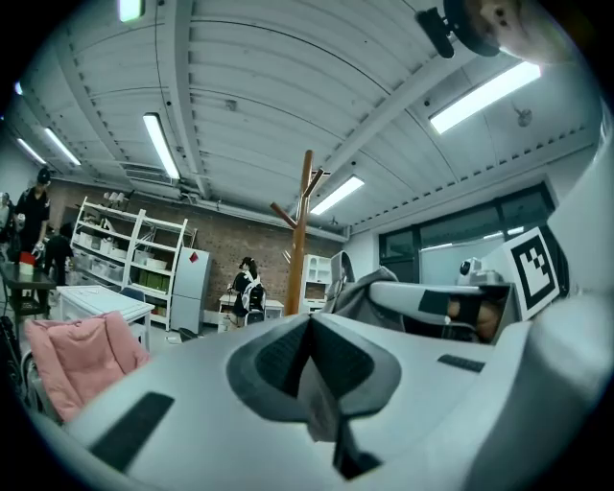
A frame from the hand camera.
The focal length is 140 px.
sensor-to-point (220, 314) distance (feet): 6.6
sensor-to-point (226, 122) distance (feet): 4.0
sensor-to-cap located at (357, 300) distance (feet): 0.5
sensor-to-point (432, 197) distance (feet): 6.5
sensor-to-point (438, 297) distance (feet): 0.3
